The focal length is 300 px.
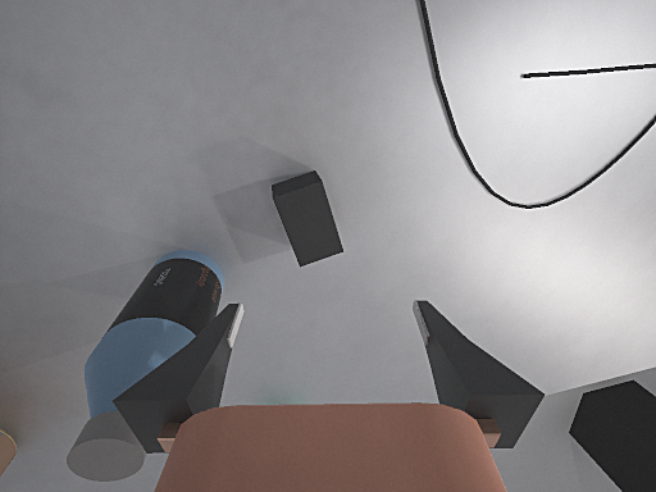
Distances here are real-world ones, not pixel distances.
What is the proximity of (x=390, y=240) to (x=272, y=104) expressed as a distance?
0.155 metres

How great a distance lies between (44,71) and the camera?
19.3 centimetres

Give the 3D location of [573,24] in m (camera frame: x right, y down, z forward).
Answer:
(0.190, -0.172, 0.236)

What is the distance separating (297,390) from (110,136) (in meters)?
0.303

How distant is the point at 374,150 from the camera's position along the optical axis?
0.250 m

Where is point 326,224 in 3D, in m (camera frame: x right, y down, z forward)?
(-0.001, -0.016, 0.231)

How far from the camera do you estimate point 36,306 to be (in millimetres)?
256

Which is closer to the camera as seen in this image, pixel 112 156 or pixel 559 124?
pixel 112 156

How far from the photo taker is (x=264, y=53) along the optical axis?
20.9cm

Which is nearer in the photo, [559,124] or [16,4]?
[16,4]

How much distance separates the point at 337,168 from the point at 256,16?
0.115m

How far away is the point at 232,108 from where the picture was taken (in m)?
0.220

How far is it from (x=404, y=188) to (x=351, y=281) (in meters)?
0.101

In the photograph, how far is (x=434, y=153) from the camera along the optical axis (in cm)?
26.0

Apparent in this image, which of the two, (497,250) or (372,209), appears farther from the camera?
(497,250)

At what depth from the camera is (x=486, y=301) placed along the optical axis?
34.4cm

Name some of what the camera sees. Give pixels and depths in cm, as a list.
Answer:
- block [306, 218]: 22.6 cm
- bottle [136, 352]: 15.8 cm

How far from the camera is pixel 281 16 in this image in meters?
0.202
